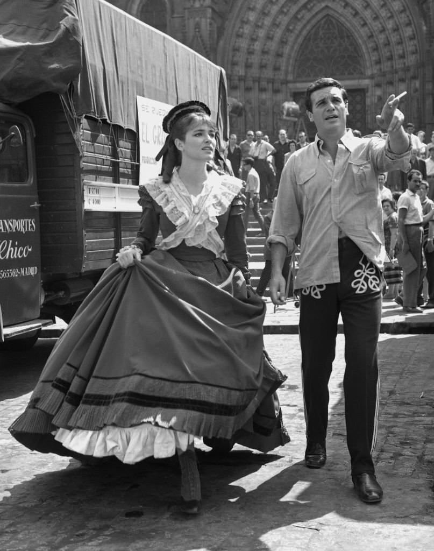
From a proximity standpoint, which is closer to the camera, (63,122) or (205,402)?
(205,402)

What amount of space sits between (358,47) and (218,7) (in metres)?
4.45

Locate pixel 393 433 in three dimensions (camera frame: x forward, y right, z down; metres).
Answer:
(5.81, 1.14, 1.02)

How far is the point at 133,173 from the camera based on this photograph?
964cm

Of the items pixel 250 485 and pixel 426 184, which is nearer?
pixel 250 485

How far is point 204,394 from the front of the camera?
414 centimetres

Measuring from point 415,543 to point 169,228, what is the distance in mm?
1995

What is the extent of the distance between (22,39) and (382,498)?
5.20 meters

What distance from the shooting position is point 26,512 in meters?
4.32

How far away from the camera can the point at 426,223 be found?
1312cm

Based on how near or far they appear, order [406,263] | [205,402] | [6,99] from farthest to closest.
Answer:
[406,263] → [6,99] → [205,402]

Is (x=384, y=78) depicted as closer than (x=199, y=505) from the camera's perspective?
No

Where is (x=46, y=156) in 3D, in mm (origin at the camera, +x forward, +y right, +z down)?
(8078, -1533, -1066)

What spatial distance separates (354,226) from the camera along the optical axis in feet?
15.1

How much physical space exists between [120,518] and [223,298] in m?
1.16

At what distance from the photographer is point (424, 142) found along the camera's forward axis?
2511 cm

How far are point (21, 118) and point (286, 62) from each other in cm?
2140

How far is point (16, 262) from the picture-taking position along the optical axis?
7633mm

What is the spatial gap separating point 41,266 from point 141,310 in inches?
156

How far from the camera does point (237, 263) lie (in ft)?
15.9

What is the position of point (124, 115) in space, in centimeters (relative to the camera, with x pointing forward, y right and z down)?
(932, -96, -166)

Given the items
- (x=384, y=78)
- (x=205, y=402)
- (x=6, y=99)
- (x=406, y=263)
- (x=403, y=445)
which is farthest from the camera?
(x=384, y=78)

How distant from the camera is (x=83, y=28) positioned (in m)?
8.14
